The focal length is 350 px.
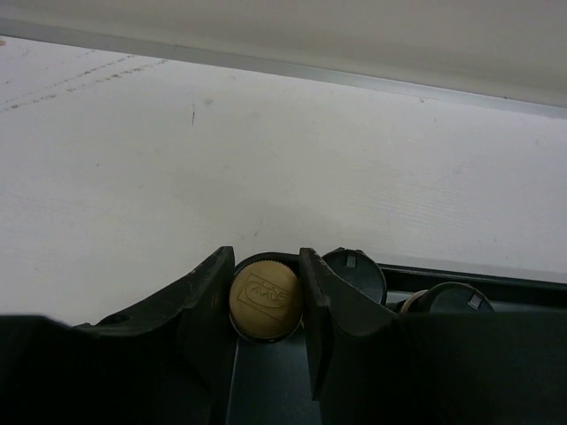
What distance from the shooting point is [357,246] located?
29.3cm

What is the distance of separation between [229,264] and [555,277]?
0.299 meters

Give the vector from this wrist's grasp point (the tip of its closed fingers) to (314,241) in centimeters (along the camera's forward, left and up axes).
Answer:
(14.4, -3.6, -0.4)

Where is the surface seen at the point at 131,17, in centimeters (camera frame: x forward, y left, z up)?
(35.6, 15.1, 20.9)

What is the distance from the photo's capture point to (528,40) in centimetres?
30.5

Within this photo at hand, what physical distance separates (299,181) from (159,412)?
26.0cm

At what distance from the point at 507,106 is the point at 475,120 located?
0.043 m

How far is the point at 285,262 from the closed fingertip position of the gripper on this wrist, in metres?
0.113

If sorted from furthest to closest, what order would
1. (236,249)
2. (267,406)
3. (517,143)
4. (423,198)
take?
(517,143), (423,198), (236,249), (267,406)

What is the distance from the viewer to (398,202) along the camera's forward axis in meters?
0.309

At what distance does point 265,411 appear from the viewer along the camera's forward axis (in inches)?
9.78

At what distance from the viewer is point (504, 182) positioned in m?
0.319

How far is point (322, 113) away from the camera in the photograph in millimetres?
340

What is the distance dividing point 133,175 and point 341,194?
0.618ft

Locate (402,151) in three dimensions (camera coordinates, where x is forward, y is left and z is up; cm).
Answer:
(32.7, -12.0, 6.2)

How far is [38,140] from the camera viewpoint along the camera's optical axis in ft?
1.053

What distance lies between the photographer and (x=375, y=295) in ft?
0.571

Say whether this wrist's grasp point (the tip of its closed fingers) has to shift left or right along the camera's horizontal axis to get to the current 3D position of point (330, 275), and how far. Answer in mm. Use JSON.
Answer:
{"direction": "right", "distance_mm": 21}

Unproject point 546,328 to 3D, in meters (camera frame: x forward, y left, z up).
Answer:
(0.032, -0.025, -0.010)

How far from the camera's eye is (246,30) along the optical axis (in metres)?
0.353

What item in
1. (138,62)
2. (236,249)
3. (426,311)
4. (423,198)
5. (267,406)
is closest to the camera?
(426,311)

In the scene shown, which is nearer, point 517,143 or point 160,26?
point 517,143

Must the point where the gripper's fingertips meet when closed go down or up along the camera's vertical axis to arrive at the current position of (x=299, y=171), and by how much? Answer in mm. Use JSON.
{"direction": "up", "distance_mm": 59}

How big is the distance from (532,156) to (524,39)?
0.348 feet

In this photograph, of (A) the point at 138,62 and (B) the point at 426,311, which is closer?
(B) the point at 426,311

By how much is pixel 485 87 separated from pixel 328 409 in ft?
1.297

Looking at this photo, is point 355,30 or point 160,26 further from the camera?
point 160,26
